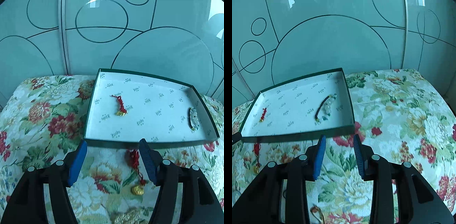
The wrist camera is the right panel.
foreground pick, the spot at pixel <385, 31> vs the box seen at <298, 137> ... the box seen at <298, 137>
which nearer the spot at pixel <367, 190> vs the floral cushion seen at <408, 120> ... the spot at pixel <367, 190>
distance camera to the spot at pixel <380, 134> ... 7.7 inches
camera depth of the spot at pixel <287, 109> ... 10.6 inches
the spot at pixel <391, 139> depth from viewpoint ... 7.3 inches
